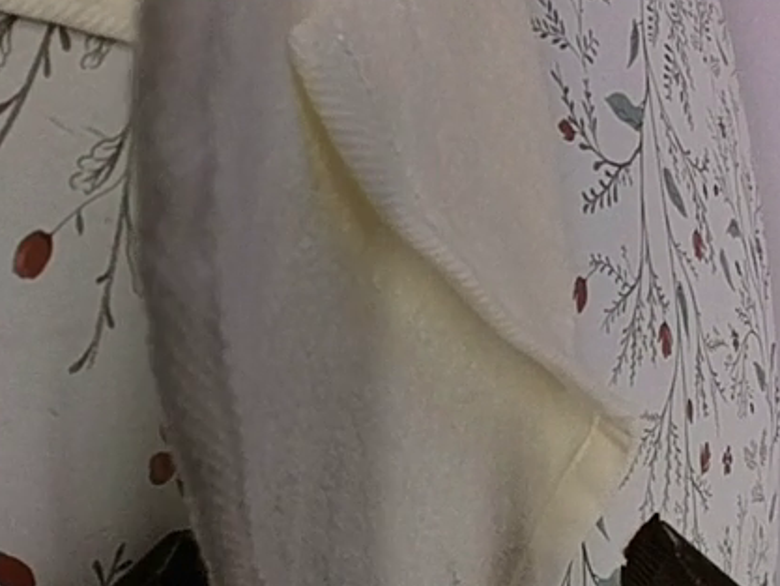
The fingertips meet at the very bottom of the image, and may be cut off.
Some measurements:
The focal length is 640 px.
forward reach from fingertips to the towel seen at column 403, row 452 (centimetres): 4.0
